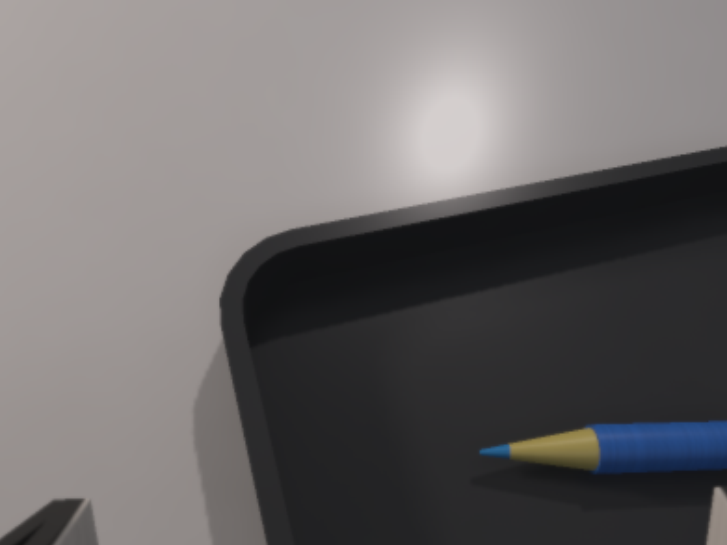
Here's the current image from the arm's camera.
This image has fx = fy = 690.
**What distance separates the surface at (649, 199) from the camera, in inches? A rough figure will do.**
Approximately 10 inches

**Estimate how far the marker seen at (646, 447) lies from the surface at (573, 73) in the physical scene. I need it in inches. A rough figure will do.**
Approximately 6 inches

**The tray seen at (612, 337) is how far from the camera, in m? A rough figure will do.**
Approximately 0.23 metres

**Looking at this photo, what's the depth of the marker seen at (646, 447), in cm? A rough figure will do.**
Approximately 19 centimetres

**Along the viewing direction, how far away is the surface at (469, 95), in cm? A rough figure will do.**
Approximately 28 centimetres

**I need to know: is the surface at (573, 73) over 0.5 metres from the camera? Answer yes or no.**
No

